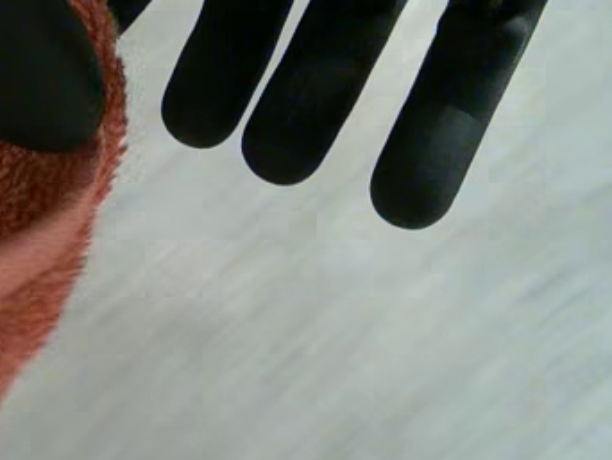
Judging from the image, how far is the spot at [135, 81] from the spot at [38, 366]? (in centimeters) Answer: ~25.2 cm
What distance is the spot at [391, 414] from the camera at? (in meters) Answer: Roughly 0.591 m.
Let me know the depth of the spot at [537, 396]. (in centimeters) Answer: Somewhere near 64.6 cm.
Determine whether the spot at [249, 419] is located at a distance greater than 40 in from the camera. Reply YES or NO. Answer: NO
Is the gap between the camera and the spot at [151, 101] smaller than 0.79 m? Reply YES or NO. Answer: YES
